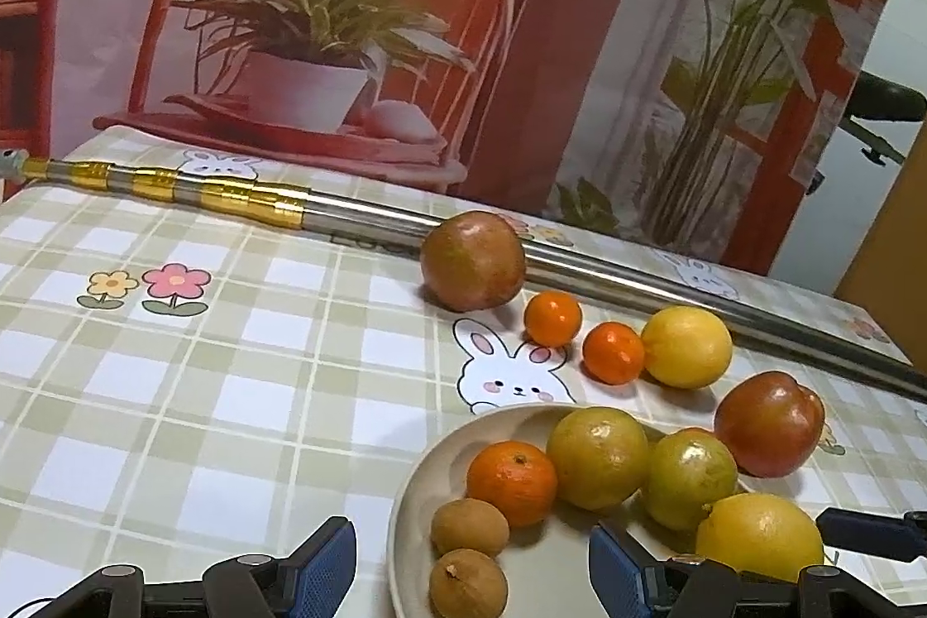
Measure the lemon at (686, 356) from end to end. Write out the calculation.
Real size ≈ 5.2 cm
Opposite edges: (686, 306), (686, 388)
Size in pixels = 388 - 306 = 82 px
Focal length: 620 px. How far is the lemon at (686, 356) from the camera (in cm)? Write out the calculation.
Depth = focal length * real size / size in pixels = 620 * 5.2 / 82 = 39.3 cm
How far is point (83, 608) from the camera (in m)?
0.081
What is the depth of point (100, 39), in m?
0.538
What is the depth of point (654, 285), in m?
0.458
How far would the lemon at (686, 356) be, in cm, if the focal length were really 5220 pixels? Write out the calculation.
Depth = focal length * real size / size in pixels = 5220 * 5.2 / 82 = 331.0 cm
